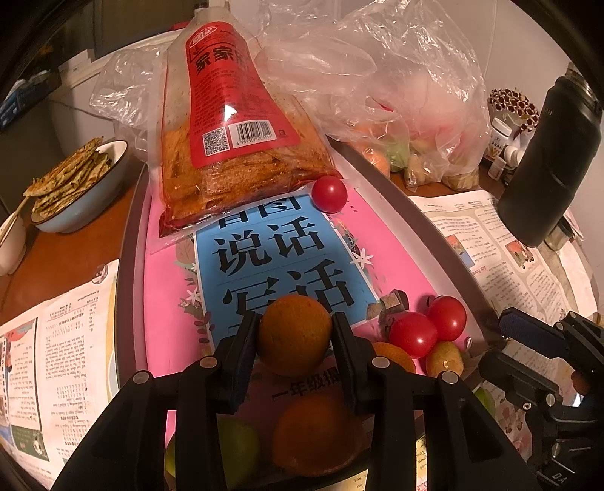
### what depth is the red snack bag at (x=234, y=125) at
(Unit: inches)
6.4 inches

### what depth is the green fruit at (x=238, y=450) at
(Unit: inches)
2.7 inches

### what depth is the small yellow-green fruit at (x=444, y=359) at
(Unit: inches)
4.1 inches

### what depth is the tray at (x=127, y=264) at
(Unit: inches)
5.4 inches

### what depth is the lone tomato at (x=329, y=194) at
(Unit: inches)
7.5 inches

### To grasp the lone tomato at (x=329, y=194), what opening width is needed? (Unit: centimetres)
3.2 centimetres

